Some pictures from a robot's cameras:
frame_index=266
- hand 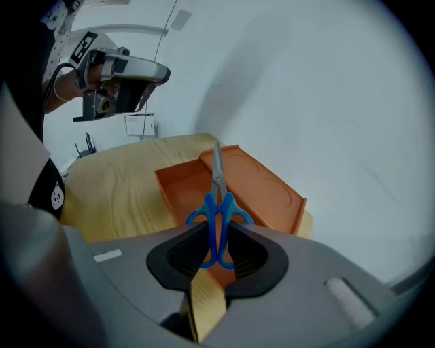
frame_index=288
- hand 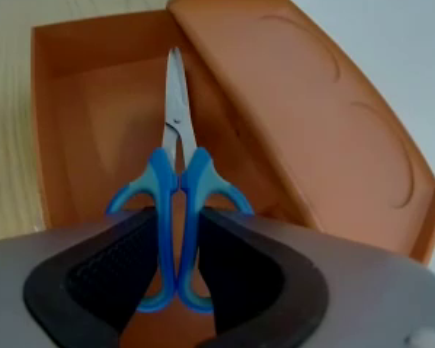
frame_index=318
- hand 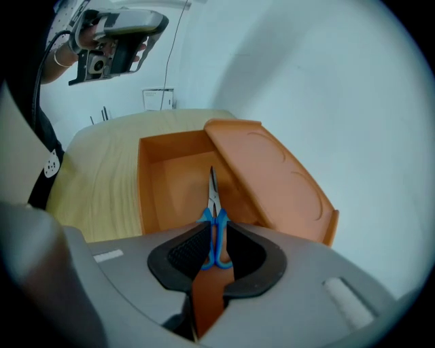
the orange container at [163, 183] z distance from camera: 153 mm
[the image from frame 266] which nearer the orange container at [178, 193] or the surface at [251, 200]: the surface at [251, 200]
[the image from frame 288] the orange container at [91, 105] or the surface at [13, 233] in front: the surface at [13, 233]
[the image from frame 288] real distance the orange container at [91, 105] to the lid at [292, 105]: 149 mm
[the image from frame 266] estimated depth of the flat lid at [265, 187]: 212 mm
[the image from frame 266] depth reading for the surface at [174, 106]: 732 mm
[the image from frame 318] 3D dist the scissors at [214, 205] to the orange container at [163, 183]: 88 mm
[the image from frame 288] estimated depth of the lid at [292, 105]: 133 mm
